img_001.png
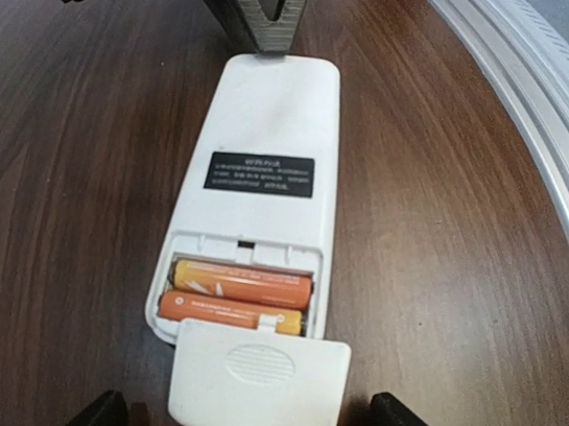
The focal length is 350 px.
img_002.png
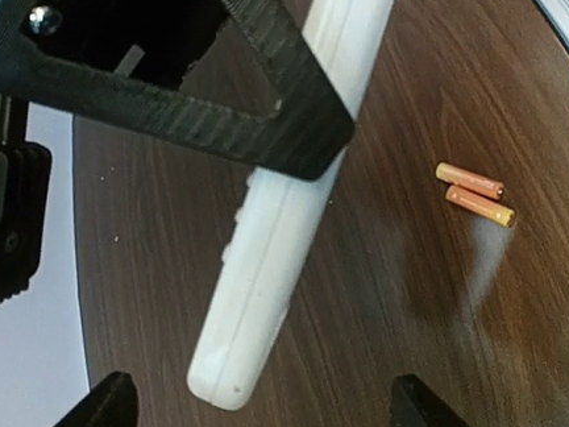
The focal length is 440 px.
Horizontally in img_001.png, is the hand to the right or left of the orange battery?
right
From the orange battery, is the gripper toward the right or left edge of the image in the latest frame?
left
